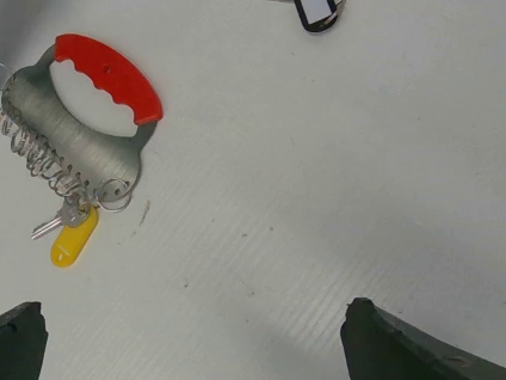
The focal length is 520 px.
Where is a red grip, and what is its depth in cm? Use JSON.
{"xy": [100, 62], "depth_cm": 37.2}
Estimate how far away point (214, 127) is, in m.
0.33
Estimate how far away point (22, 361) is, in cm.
12.9
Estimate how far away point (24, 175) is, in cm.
38.7
